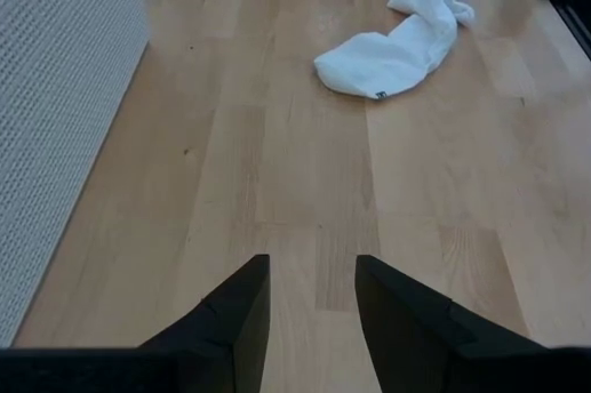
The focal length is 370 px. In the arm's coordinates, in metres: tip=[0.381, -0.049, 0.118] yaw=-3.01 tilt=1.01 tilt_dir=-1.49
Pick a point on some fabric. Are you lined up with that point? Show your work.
Fabric: at (377, 64)
Going straight down, the gripper lands at: (284, 374)
Gap right in the image ≈ 0.085 m
Gap up in the image ≈ 0.260 m
Image right, in the arm's axes = (cos(yaw), sin(yaw)) = (cos(-3.01), sin(-3.01)) = (-0.991, -0.131)
Image up, in the arm's axes = (-sin(yaw), cos(yaw)) = (0.131, -0.991)
Move = gap right * image right + gap up * image up = 0.085 * (-0.991, -0.131) + 0.260 * (0.131, -0.991) = (-0.050, -0.269) m
New position = tip + move = (0.381, -0.049) + (-0.050, -0.269) = (0.331, -0.318) m
Length of the move = sqrt((-0.050)^2 + (-0.269)^2) = 0.274 m
Lined up (within 0.02 m)? 0.274 >= 0.02, so no
